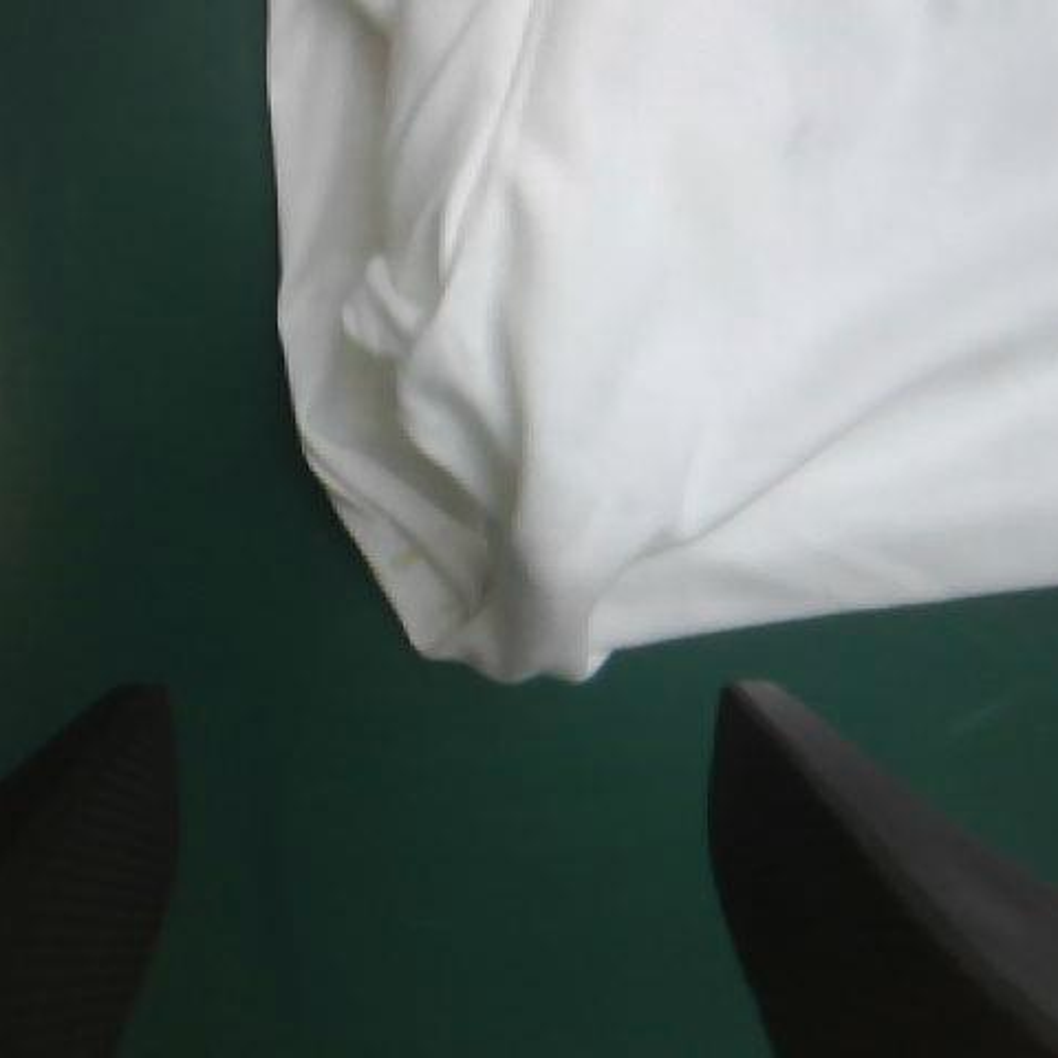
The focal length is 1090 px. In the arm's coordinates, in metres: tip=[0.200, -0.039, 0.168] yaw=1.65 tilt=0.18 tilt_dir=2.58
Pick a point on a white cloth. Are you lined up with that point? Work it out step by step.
White cloth: at (699, 318)
Where the gripper would land: (402, 553)
Offset right in the picture ≈ 0.050 m
Offset up in the picture ≈ 0.041 m
Picture right, in the arm's axes = (cos(yaw), sin(yaw)) = (cos(1.65), sin(1.65)) = (-0.079, 0.997)
Picture up, in the arm's axes = (-sin(yaw), cos(yaw)) = (-0.997, -0.079)
Move = offset right × picture right + offset up × picture up = 0.050 × (-0.079, 0.997) + 0.041 × (-0.997, -0.079) = (-0.045, 0.047) m
Target = tip + move = (0.200, -0.039) + (-0.045, 0.047) = (0.155, 0.008) m
Distance to move = √((-0.045)² + 0.047²) = 0.065 m
Lined up (within 0.02 m)? 0.065 ≥ 0.02, so no
